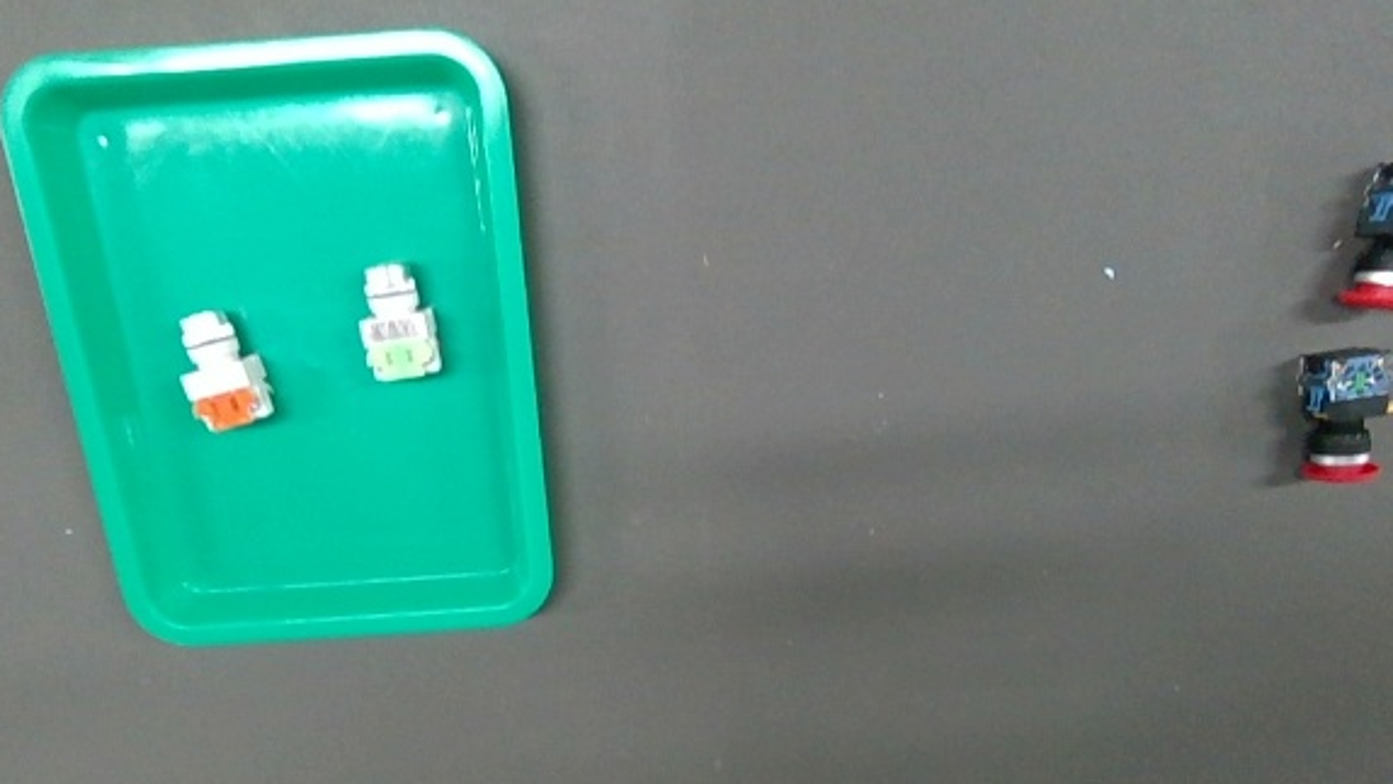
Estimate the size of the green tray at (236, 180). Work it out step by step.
Actual size ~ 33.1 cm
Edges: (247, 44), (304, 636)
Size in the image = sqrt((304 - 247)**2 + (636 - 44)**2) = 595 px
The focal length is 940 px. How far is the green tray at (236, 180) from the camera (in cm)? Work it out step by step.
Depth = focal length * actual size / size in the image = 940 * 33.1 / 595 = 52.3 cm
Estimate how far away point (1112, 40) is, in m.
0.500
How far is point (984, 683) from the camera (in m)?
0.629
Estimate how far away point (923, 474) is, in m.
0.580
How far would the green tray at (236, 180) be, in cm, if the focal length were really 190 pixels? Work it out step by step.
Depth = focal length * actual size / size in the image = 190 * 33.1 / 595 = 10.6 cm
